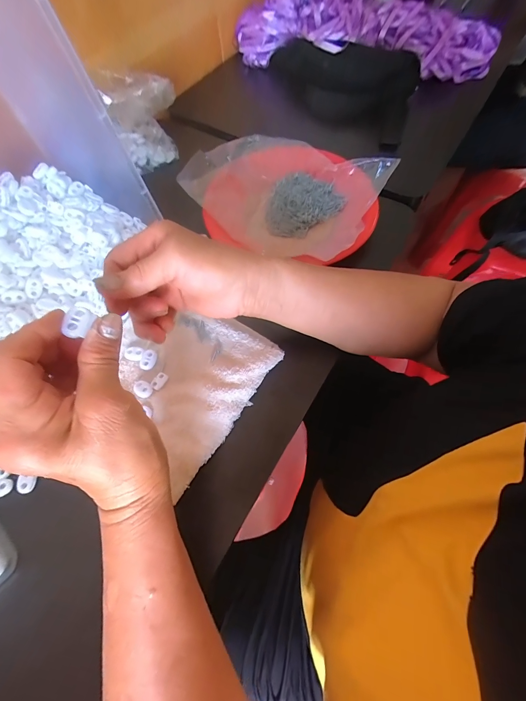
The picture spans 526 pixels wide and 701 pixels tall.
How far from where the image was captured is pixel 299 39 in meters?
0.546

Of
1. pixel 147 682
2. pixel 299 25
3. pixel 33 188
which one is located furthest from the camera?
pixel 299 25

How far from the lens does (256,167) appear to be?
1.485ft

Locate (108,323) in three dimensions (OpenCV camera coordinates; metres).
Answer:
(-0.098, -0.017, 0.196)

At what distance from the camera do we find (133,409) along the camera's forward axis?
0.615ft

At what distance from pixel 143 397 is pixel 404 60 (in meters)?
0.701

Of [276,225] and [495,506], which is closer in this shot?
[495,506]

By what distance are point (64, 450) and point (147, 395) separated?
5.99 inches

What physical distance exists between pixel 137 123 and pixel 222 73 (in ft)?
0.959

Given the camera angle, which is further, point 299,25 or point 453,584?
point 299,25

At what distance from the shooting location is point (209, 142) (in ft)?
1.794

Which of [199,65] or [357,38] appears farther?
[199,65]

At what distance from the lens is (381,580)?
7.87 inches

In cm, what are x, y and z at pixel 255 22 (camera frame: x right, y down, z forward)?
(-1.5, -60.0, 56.1)

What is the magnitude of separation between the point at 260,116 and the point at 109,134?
497mm

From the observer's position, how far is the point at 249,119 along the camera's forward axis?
695 mm

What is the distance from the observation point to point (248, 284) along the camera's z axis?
252 millimetres

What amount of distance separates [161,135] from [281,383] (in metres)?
0.439

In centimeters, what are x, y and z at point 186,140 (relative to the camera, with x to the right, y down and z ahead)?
(-14.0, -38.5, 56.2)

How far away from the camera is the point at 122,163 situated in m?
0.333

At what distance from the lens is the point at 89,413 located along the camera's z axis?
0.547 ft

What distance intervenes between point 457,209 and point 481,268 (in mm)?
435

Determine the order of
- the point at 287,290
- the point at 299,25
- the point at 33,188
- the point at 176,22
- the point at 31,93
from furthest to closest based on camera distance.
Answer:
the point at 176,22
the point at 299,25
the point at 33,188
the point at 31,93
the point at 287,290
